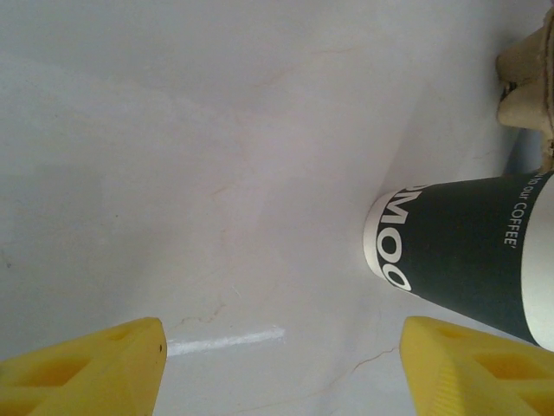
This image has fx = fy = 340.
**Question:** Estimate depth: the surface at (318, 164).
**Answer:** About 18.9 centimeters from the camera.

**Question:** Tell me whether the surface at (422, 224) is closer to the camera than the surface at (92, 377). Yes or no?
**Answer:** No

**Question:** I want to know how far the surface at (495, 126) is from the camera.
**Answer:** About 29.1 centimeters.

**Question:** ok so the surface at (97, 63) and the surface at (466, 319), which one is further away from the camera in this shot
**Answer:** The surface at (466, 319) is farther.

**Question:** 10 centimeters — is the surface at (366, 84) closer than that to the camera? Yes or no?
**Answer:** No

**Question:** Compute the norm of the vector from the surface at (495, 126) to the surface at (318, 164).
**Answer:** About 20.0 centimeters apart.

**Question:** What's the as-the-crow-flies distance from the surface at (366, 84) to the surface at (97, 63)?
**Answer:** About 14.7 centimeters apart.

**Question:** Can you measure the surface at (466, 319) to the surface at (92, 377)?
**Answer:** About 29.3 centimeters apart.

